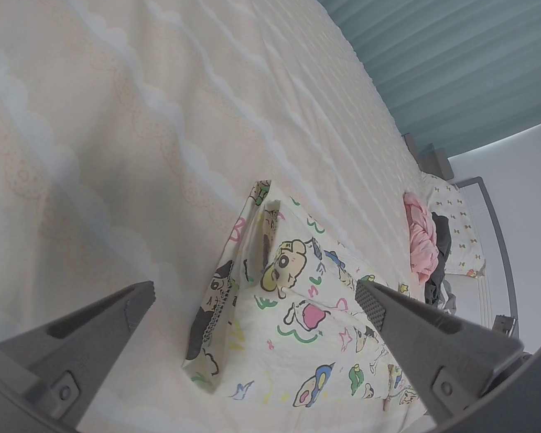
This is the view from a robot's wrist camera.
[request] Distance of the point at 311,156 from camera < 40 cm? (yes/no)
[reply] Yes
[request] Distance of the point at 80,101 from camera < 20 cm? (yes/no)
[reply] Yes
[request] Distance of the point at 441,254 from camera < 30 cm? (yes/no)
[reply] No
